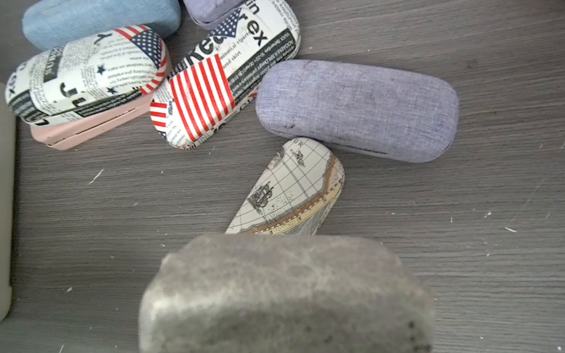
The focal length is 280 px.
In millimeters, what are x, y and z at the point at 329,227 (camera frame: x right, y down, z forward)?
(41, 42, 236)

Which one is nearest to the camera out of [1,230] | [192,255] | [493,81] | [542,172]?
[192,255]

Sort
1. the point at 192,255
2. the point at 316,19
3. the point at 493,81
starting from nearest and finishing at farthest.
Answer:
the point at 192,255 → the point at 493,81 → the point at 316,19

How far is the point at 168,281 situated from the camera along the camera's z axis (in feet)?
0.191

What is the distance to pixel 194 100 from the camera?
0.819ft

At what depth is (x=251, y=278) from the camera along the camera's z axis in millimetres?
59

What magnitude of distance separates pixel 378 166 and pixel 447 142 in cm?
5.4

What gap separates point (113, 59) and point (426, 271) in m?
0.299

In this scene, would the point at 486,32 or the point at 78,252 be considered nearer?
the point at 486,32

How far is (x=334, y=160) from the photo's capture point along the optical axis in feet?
0.722

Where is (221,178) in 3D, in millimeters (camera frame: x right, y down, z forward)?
(-59, 3, 271)

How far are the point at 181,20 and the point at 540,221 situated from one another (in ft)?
1.202

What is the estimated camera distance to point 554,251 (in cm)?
19.2

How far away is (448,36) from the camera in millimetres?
245

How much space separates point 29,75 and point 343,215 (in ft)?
0.982

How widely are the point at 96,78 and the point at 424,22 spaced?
283 millimetres

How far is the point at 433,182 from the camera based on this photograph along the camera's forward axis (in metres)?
0.223

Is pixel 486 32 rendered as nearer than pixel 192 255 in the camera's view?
No

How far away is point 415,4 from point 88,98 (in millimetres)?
298

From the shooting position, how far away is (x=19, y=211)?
330 mm

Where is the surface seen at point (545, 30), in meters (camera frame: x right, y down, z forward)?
(0.209, -0.107, 0.226)

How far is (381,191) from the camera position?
0.231 metres

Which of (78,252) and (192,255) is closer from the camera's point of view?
(192,255)
